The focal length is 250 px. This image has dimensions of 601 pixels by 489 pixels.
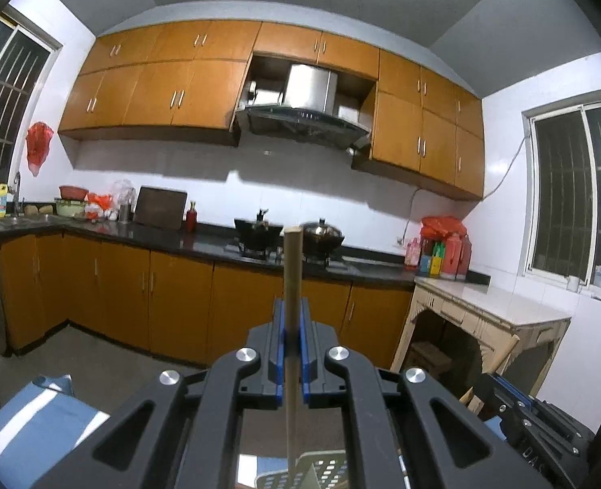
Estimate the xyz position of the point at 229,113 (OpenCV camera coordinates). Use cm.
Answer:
(-44.1, -82.6, 135.7)

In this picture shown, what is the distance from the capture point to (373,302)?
138.9cm

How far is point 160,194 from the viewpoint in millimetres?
1662

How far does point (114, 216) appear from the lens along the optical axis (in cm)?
156.6

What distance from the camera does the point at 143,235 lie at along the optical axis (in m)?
1.315

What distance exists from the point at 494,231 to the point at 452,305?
1048 millimetres

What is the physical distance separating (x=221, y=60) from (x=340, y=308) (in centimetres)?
179.7

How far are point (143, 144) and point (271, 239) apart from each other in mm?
1373

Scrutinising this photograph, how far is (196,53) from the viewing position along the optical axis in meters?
1.259

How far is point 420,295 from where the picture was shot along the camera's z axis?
1289 mm

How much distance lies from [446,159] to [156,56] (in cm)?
233.6

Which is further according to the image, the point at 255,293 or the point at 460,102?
the point at 460,102

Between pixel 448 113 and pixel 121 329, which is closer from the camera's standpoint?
pixel 121 329

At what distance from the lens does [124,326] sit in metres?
1.223

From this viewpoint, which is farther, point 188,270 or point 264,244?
point 264,244

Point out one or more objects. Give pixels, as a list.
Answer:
- wooden chopstick (293,277)
- grey perforated utensil holder (325,473)

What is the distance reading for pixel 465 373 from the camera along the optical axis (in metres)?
1.083

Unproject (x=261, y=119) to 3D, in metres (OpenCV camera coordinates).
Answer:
(-0.249, -0.806, 1.451)
